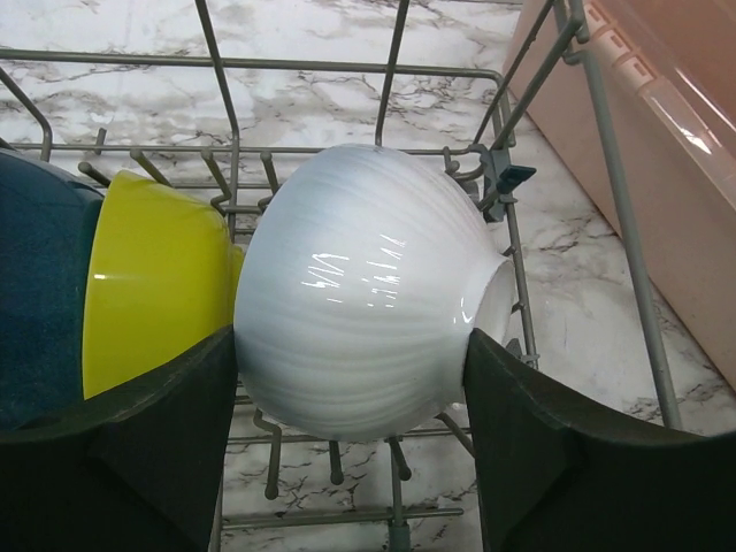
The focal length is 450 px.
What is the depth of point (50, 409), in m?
0.148
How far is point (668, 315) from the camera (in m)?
0.314
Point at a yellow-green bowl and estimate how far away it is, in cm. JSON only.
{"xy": [150, 276], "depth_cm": 15.7}
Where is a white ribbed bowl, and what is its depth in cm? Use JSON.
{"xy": [368, 276], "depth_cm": 12.9}
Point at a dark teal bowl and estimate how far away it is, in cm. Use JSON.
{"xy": [41, 299], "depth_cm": 13.9}
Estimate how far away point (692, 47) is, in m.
0.217
